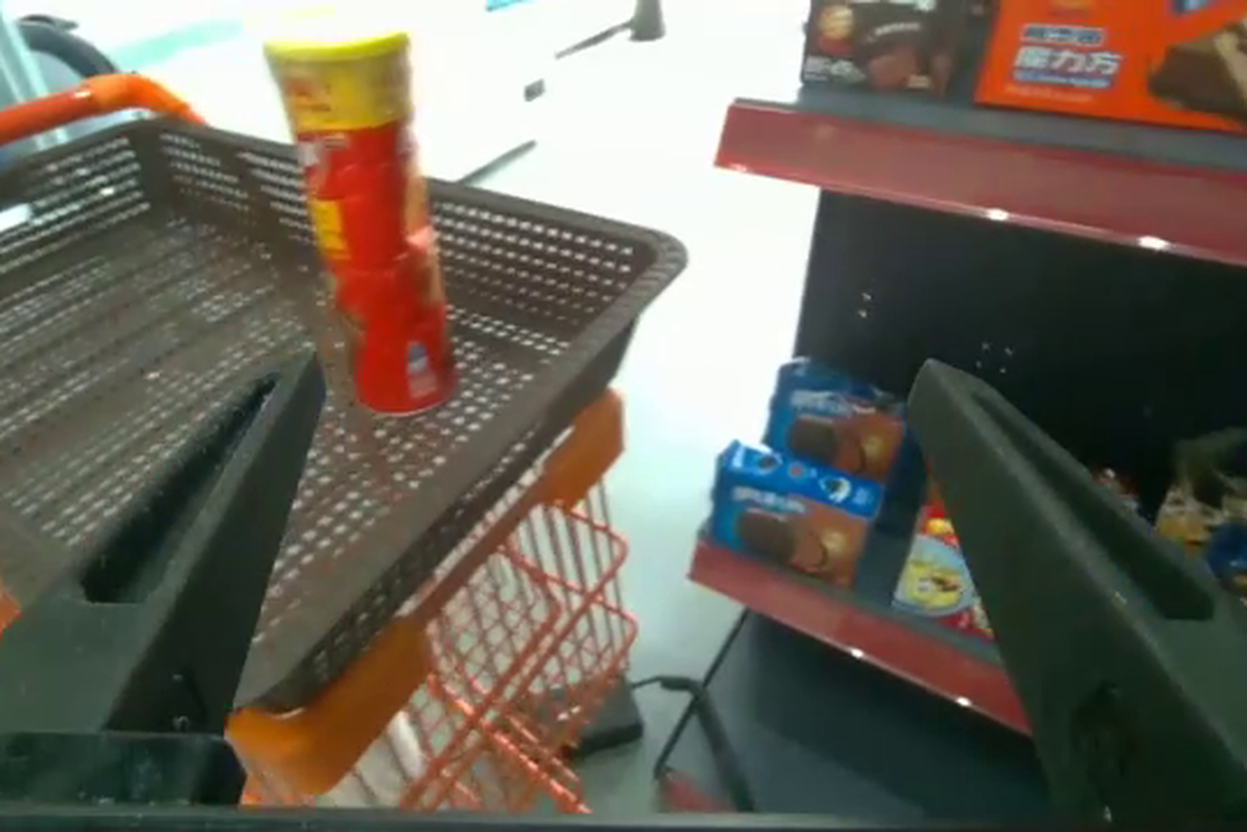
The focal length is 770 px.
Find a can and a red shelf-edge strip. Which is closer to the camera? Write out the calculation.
Can: pixel (338, 68), depth ≈ 30.9 cm
Red shelf-edge strip: pixel (1195, 211), depth ≈ 37.1 cm
Depths: 30.9 < 37.1
Closer to the camera: can
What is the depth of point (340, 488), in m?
0.42
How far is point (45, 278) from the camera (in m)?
0.56
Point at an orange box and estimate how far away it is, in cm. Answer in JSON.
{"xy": [1160, 61], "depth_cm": 39.1}
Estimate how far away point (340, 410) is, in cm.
45.0
